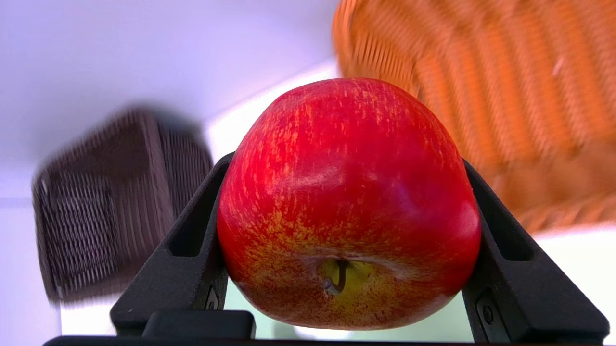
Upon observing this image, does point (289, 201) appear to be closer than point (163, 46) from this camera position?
Yes

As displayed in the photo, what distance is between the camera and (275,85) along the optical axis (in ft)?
1.15

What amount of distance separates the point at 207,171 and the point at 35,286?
0.50 m

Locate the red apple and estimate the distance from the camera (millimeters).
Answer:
(349, 201), 62 millimeters

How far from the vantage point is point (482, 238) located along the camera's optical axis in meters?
0.08

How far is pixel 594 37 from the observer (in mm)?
232

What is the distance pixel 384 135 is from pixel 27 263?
806mm

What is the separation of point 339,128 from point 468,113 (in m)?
0.24

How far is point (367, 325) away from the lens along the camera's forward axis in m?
0.09

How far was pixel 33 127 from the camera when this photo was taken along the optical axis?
0.34 m

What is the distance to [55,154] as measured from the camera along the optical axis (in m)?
0.43

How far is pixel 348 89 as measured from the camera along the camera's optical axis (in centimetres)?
7.7

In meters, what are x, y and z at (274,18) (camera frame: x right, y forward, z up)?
(-0.029, 0.243, 0.123)

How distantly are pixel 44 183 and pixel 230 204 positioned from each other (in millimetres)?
536

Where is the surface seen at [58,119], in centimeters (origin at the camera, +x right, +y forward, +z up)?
(-27.6, 33.8, 6.0)

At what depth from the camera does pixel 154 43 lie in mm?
247

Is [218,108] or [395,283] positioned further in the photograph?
[218,108]

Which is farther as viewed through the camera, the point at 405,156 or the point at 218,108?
the point at 218,108
